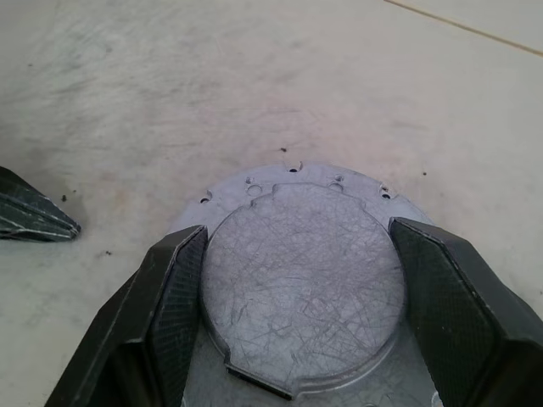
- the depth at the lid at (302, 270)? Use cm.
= 9.1
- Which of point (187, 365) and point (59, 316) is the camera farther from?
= point (59, 316)
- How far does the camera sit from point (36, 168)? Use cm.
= 16.6
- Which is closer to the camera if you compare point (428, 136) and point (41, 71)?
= point (428, 136)
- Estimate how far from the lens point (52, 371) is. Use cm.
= 10.8
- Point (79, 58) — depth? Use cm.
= 21.7
